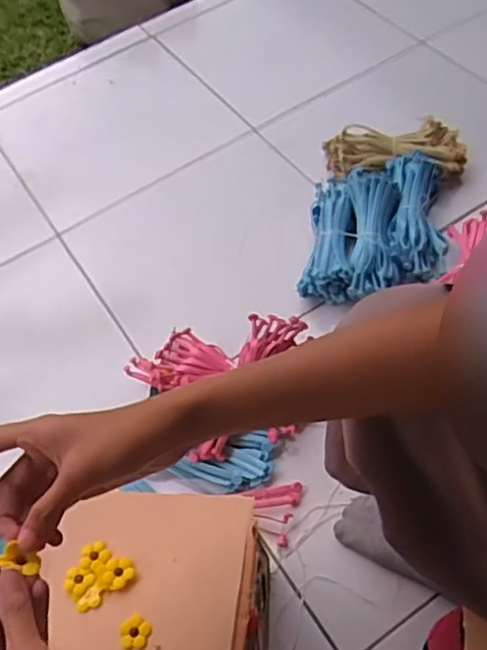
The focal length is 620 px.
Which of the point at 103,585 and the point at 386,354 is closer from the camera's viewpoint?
the point at 386,354

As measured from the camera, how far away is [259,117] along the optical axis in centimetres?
163.1

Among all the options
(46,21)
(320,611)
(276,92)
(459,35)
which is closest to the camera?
(320,611)

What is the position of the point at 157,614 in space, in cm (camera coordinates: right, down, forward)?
(-6.4, 21.7, 46.0)

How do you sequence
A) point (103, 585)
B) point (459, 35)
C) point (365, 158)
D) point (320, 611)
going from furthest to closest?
point (459, 35) > point (365, 158) > point (320, 611) > point (103, 585)

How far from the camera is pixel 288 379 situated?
37.1 centimetres

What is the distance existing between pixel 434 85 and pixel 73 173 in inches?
31.57

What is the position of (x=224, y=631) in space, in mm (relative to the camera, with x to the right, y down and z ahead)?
(-14, 224, 442)

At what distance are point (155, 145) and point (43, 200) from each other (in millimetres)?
302

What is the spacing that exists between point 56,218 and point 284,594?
112.3cm

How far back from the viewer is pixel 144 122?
1371 mm

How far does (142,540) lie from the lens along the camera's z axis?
0.490 m

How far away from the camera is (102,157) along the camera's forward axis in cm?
143.3

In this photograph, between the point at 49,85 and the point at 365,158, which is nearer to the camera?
the point at 365,158

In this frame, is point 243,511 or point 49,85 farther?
point 49,85

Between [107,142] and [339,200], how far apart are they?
2.267 ft

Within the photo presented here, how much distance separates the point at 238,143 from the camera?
1.077 m

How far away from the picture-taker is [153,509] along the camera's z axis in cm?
50.1

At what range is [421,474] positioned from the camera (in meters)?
0.408

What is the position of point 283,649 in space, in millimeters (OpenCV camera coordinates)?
(43, 350, 649)

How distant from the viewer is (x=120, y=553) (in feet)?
1.599

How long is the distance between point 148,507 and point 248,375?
194 mm

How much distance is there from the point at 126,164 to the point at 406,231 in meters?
0.802
